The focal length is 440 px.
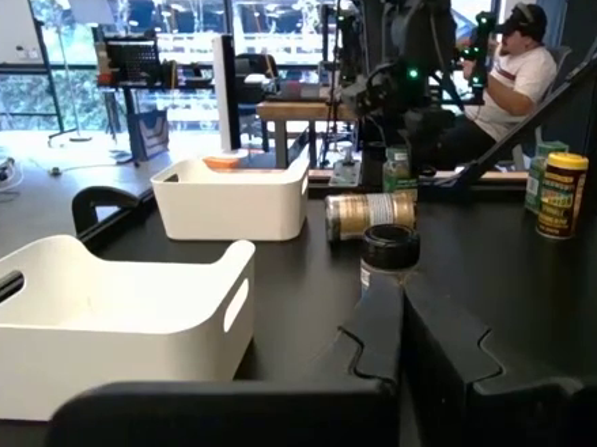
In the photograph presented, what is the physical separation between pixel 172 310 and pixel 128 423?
0.406 metres

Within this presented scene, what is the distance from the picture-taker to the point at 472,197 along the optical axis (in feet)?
2.483

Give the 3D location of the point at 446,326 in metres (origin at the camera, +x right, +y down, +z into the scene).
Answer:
(0.025, 0.018, 0.072)

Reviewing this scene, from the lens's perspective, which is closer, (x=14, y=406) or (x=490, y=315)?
(x=14, y=406)

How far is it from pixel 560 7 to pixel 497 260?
3338mm

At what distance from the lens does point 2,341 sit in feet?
1.023

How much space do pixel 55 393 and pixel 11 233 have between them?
2.515 m

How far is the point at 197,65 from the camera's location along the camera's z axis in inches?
134.48

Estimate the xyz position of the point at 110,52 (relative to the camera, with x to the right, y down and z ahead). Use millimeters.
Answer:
(-1315, -1218, 3292)

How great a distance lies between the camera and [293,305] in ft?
1.490

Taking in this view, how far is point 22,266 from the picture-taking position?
378mm

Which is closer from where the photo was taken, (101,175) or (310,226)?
(310,226)

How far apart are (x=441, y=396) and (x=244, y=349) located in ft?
1.094

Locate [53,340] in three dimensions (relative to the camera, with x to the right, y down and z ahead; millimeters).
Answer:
(-155, 75, 302)

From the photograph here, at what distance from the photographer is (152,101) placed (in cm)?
373.0

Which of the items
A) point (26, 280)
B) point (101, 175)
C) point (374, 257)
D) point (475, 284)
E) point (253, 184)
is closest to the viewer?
point (374, 257)

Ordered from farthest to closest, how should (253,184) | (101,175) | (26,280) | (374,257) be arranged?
(101,175) > (253,184) > (26,280) > (374,257)

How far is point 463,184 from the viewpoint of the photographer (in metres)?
0.769

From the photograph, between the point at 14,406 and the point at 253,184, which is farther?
the point at 253,184

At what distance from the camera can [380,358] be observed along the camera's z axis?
0.209 ft

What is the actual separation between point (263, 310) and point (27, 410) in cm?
19.8

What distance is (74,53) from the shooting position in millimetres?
3680

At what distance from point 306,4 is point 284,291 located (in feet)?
10.838
